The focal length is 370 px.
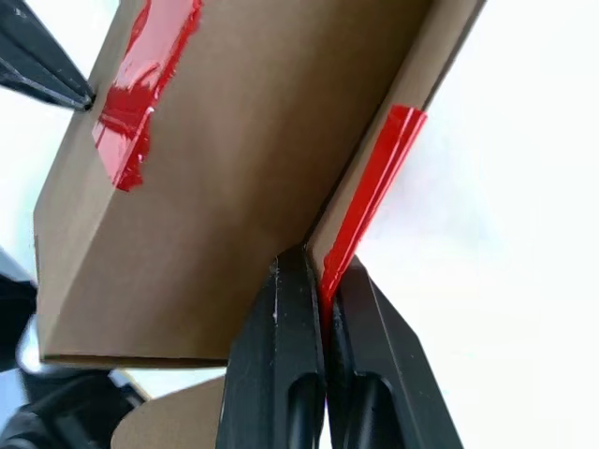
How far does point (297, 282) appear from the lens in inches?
2.72

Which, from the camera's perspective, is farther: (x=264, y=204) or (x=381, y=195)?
(x=264, y=204)

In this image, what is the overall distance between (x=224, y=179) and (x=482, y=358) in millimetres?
122

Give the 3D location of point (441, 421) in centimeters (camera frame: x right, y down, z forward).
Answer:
(2.3, 3.0, 5.4)

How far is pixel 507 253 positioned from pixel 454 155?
0.043 m

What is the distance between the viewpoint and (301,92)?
8.3 cm

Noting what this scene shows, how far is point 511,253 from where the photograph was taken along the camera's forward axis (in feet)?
0.450

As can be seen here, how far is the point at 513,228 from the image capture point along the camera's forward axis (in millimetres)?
137

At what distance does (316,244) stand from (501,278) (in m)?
0.091

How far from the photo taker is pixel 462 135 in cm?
14.5

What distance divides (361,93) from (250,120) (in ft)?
0.094

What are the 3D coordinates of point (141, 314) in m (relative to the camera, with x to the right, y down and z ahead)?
(-0.037, 0.023, 0.091)

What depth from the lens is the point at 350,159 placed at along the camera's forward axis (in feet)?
0.307

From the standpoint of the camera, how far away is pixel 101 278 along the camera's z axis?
0.265ft

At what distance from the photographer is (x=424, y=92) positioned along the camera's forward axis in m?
0.065

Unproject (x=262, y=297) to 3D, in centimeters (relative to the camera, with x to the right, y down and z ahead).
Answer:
(-0.5, 1.4, 6.7)

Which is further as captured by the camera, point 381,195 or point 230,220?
point 230,220

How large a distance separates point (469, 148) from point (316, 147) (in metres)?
0.086

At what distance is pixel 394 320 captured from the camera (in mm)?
64
